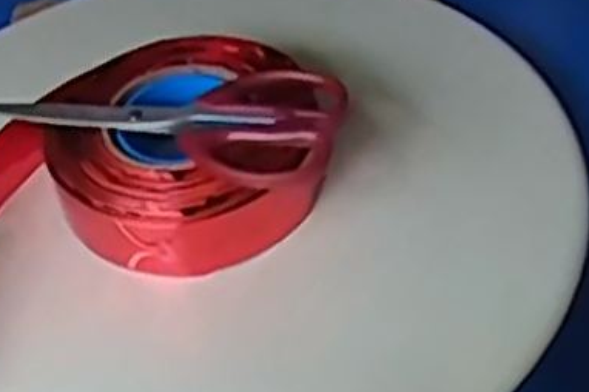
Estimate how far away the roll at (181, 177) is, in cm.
56.3
